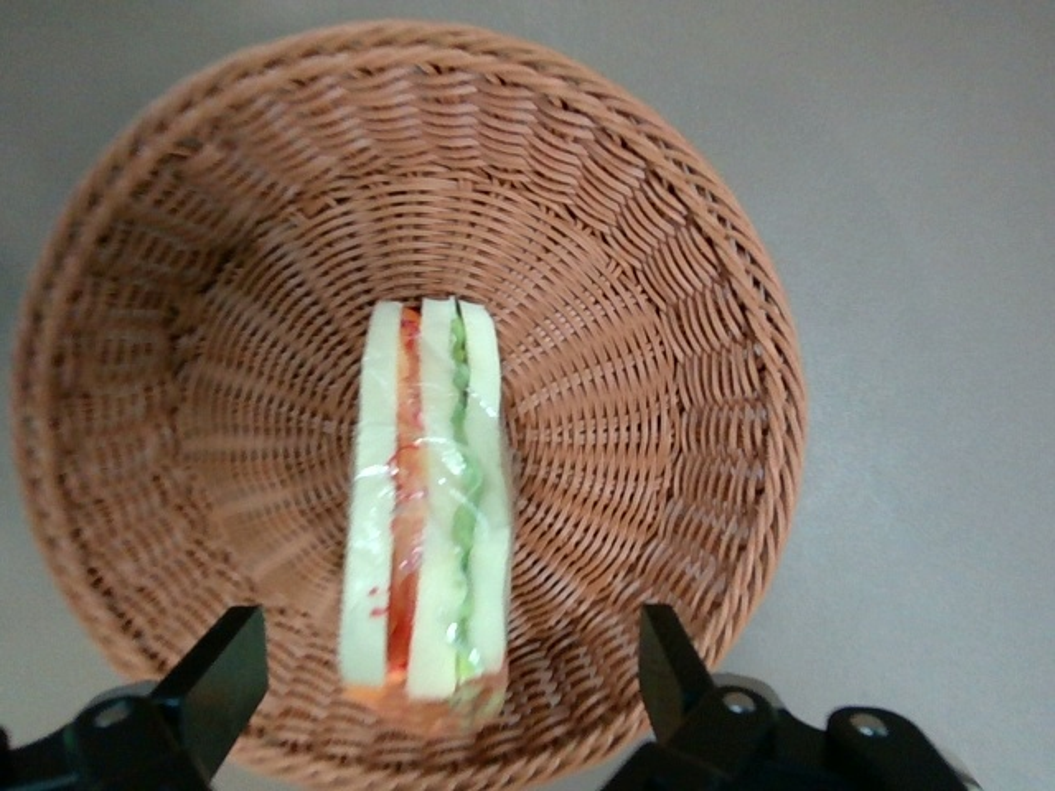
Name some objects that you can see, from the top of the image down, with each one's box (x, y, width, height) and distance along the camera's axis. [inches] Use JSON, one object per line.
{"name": "brown wicker basket", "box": [15, 21, 789, 768], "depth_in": 10.6}
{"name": "wrapped sandwich", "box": [338, 298, 175, 435], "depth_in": 6.7}

